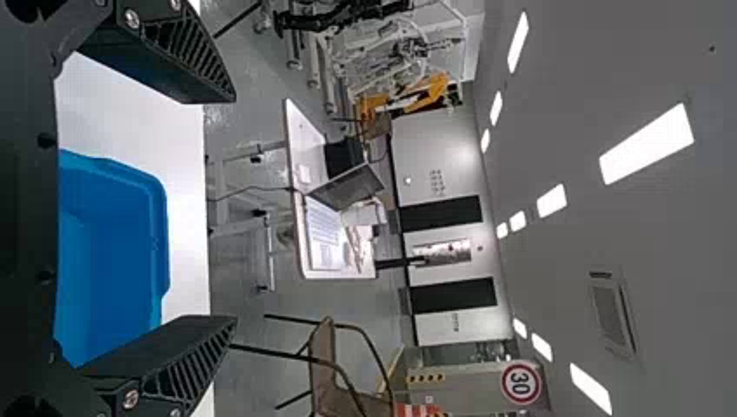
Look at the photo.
Prompt: Need the closer of pixel (673, 247) and pixel (482, 143) to the camera.
(1) pixel (482, 143)
(2) pixel (673, 247)
Response: (2) pixel (673, 247)

Prompt: camera to pixel (678, 329) longer than camera to pixel (715, 65)?
(1) No
(2) Yes
Response: (2) Yes

Prompt: Which would the camera see as farther away: pixel (524, 393) or pixel (617, 226)?
(1) pixel (524, 393)
(2) pixel (617, 226)
Response: (1) pixel (524, 393)

Prompt: Pixel (638, 49) — depth?
(1) 5.02 metres
(2) 2.74 metres
Response: (2) 2.74 metres

